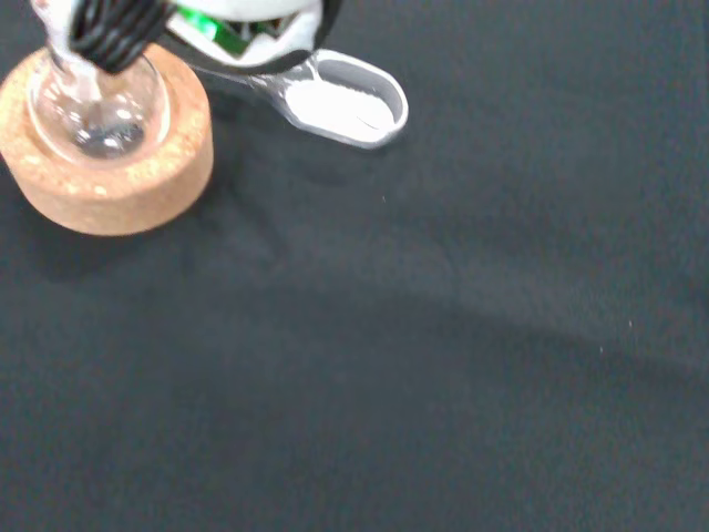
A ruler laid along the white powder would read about 5 centimetres.
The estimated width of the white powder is 2 centimetres.
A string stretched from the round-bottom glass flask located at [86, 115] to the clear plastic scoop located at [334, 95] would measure 11 centimetres.
